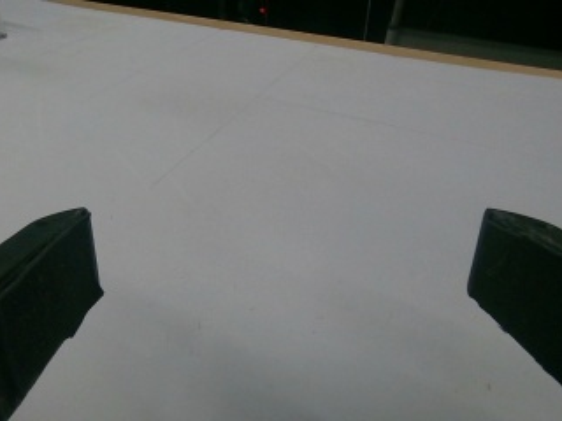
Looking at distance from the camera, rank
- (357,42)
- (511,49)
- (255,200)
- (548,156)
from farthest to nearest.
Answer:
1. (511,49)
2. (357,42)
3. (548,156)
4. (255,200)

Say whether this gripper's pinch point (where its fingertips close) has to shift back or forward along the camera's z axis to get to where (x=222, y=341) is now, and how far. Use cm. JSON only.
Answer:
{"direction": "forward", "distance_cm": 3.1}

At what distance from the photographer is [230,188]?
0.704ft

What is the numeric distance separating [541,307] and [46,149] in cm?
26.1

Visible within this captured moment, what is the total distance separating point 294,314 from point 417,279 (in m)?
0.059

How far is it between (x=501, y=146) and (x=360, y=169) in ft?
0.345

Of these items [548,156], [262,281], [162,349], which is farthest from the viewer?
[548,156]

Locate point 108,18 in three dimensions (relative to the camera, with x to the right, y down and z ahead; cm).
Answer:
(-21.7, -24.1, 45.9)

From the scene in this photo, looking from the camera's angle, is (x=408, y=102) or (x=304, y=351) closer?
(x=304, y=351)

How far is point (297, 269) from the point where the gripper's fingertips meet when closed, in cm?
6.4

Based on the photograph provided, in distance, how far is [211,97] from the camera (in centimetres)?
30.1

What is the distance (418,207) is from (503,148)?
0.098 meters

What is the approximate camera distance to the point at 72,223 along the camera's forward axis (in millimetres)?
75

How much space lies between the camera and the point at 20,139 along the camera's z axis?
0.241 metres

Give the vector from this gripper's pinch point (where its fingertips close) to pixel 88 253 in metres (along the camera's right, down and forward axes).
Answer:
(-0.042, 0.003, -0.032)

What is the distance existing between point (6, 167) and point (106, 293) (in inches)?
5.01

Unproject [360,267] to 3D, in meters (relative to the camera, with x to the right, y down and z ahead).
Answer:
(0.036, 0.026, 0.176)

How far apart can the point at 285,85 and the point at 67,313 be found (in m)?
0.285

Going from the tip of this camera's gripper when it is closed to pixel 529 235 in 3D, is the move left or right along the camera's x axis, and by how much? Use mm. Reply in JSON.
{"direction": "right", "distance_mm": 50}

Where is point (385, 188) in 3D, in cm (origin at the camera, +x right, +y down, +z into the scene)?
(5.9, -1.3, 22.3)

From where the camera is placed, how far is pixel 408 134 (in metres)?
0.272

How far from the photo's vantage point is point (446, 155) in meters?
0.254

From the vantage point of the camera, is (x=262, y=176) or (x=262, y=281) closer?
(x=262, y=281)

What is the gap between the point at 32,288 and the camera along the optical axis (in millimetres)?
62

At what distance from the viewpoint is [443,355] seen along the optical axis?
0.147 meters

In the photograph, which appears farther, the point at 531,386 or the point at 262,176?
the point at 262,176

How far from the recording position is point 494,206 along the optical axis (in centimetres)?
21.8
